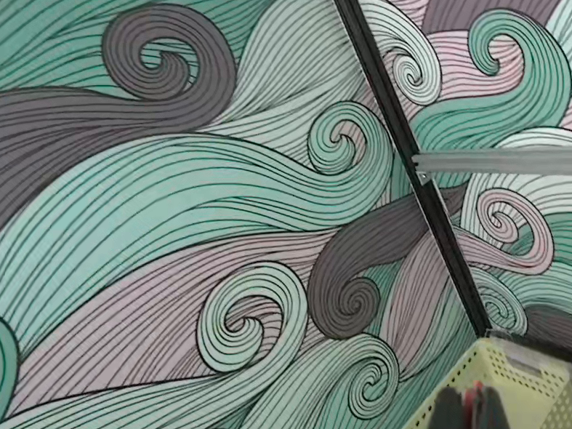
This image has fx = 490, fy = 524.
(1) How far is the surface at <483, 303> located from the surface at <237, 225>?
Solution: Measured in 3D, the distance from the surface at <483, 303> to the surface at <237, 225> is 19.8 inches.
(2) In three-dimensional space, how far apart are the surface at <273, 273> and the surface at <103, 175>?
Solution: The segment joining the surface at <273, 273> and the surface at <103, 175> has a length of 10.6 inches.
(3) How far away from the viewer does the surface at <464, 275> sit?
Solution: The surface at <464, 275> lies at roughly 37.7 inches from the camera.
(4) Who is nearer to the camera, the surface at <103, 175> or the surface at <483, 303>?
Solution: Weighing the surface at <103, 175> against the surface at <483, 303> for camera distance, the nearer is the surface at <103, 175>.
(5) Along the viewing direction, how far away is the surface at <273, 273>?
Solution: The distance between the lens and the surface at <273, 273> is 33.4 inches.
